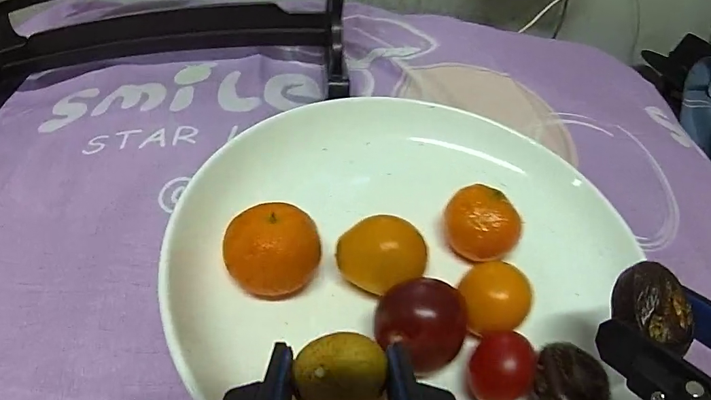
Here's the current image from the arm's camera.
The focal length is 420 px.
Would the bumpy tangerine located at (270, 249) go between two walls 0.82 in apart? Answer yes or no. no
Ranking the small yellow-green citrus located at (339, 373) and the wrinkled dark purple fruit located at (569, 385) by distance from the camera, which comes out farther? The wrinkled dark purple fruit, it's more distant.
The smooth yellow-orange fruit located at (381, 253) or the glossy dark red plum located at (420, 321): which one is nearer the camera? Looks like the glossy dark red plum.
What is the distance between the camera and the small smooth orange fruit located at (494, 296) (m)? Approximately 0.169 m.
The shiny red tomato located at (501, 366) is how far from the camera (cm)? 15.1 cm, roughly.
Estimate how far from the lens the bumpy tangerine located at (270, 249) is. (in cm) The camera is 17.3 cm from the bumpy tangerine located at (270, 249).
